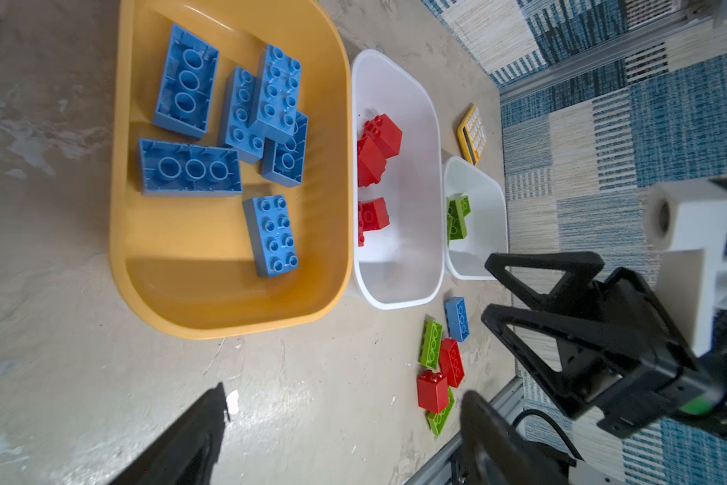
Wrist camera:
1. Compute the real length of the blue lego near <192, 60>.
About 6.9 cm
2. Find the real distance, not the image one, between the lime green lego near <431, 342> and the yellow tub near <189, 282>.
About 34.2 cm
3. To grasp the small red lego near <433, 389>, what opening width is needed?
About 4.3 cm
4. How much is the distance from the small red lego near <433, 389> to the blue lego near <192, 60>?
About 43.8 cm
